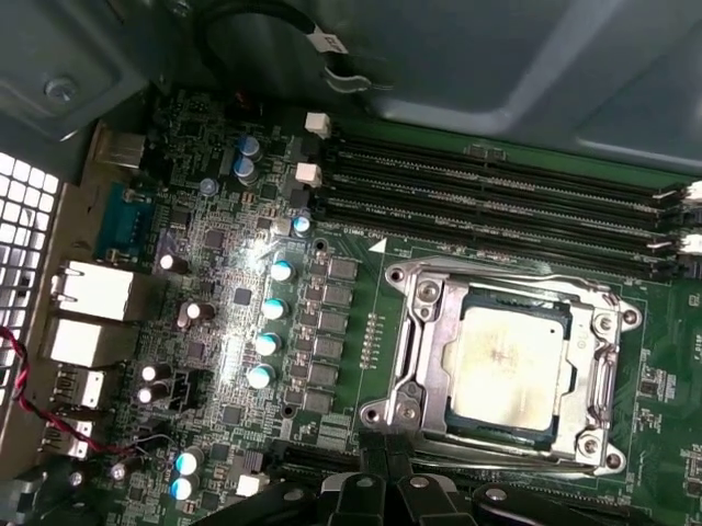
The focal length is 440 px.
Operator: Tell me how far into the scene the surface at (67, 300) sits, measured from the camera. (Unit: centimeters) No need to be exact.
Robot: 14 centimeters
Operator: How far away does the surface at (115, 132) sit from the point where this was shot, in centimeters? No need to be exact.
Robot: 16 centimeters
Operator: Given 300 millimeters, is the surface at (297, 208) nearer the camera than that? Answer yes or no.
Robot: yes
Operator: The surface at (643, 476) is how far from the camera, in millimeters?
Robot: 165 millimeters
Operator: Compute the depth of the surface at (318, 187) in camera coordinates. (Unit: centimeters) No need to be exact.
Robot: 17 centimeters
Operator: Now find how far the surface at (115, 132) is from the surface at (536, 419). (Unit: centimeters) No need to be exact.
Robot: 19 centimeters
